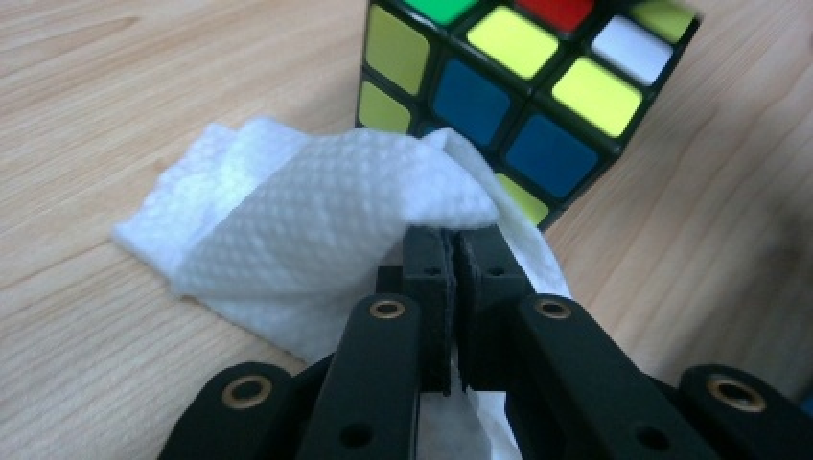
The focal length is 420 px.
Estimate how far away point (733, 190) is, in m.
0.152
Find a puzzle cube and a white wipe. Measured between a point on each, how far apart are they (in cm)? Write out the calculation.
Puzzle cube: pixel (537, 73), depth ~ 8.0 cm
White wipe: pixel (269, 225), depth ~ 9.6 cm
Gap in the image plane ~ 6.4 cm
Depth gap = 9.6 - 8.0 = 1.6 cm
Distance = sqrt(gap in the image plane**2 + depth gap**2) = sqrt(6.4**2 + 1.6**2) = 6.6 cm
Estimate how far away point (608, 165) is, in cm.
8.0
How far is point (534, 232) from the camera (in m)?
0.090
